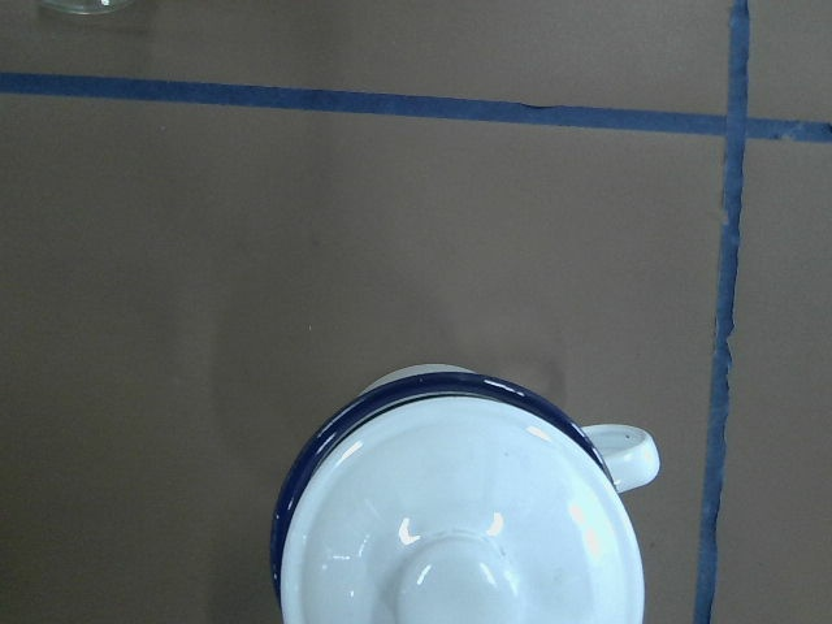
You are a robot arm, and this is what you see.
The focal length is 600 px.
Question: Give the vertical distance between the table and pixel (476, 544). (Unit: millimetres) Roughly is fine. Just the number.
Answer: 130

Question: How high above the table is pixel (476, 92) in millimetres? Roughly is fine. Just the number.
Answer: 0

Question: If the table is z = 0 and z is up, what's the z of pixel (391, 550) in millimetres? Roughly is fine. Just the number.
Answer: 126

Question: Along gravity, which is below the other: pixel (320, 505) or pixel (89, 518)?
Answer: pixel (89, 518)

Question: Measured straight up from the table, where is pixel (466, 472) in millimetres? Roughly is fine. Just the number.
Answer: 124

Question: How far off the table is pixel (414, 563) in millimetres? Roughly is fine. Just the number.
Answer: 130

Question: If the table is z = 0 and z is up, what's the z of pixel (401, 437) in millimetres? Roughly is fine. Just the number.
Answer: 120

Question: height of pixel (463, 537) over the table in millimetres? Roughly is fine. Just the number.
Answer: 129

